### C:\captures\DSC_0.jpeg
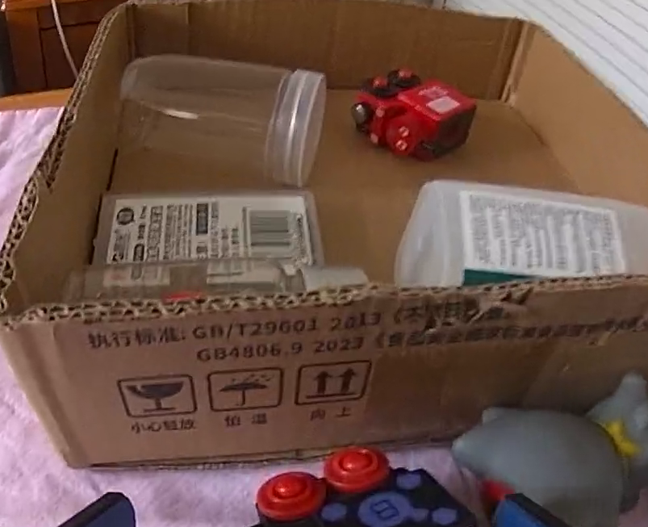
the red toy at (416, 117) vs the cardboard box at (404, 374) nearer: cardboard box
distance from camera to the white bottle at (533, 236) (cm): 17.5
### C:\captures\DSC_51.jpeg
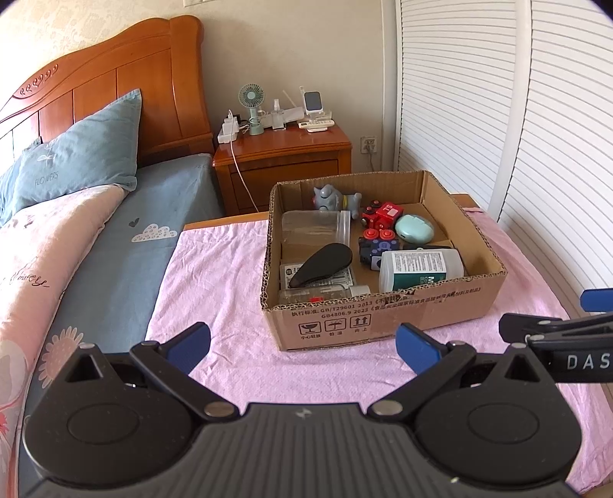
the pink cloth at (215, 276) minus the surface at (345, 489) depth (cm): 35.7
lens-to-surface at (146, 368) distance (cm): 7.4
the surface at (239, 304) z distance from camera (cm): 35.3
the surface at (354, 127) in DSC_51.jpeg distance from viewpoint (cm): 126.5
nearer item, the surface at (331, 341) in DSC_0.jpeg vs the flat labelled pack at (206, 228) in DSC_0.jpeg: surface at (331, 341) in DSC_0.jpeg
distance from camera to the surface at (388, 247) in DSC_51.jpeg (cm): 33.4
